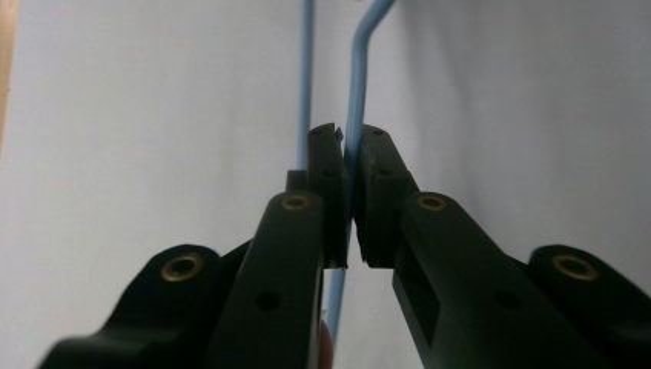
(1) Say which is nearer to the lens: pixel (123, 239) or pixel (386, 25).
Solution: Pixel (386, 25).
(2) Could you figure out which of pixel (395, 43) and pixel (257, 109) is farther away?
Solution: Pixel (257, 109).
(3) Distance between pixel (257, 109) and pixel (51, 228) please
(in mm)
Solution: 209 millimetres.
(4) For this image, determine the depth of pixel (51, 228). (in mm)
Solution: 267 millimetres.
